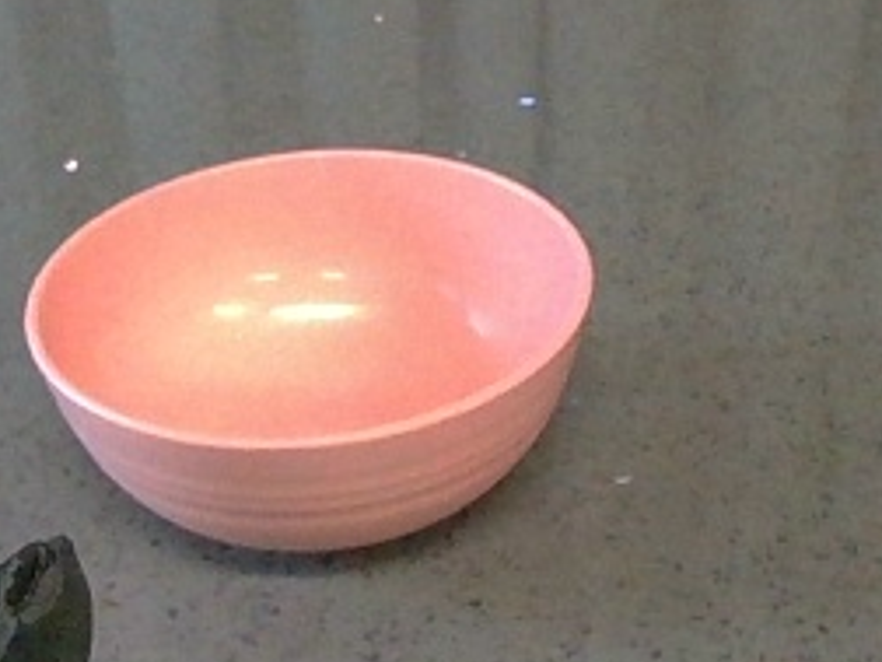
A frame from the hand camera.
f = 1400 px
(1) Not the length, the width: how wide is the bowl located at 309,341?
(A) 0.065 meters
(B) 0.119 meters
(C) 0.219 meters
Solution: B
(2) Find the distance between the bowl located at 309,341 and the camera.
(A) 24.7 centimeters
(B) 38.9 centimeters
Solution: B
